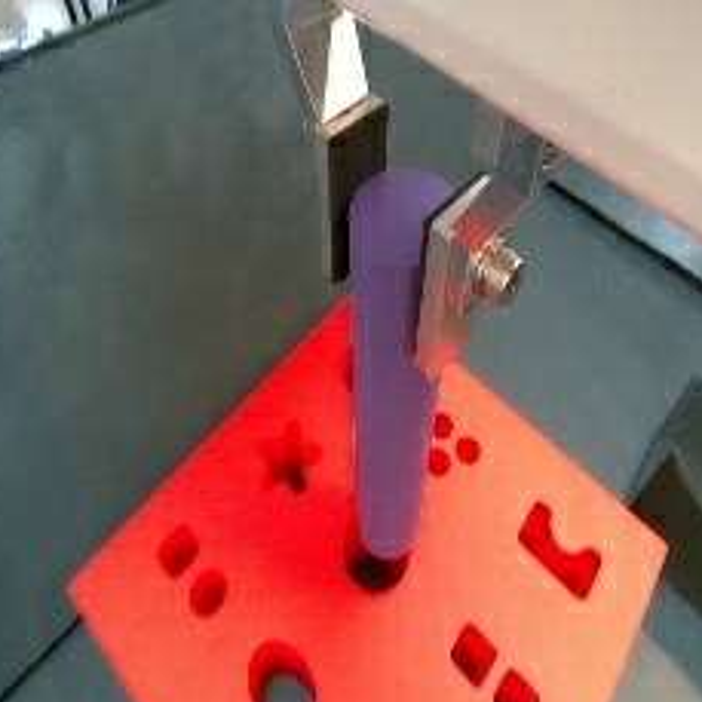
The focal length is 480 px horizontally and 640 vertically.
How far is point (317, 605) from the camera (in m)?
0.244
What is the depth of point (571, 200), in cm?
49.0
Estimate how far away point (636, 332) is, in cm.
40.9
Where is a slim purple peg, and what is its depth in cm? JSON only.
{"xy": [393, 403], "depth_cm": 16.6}
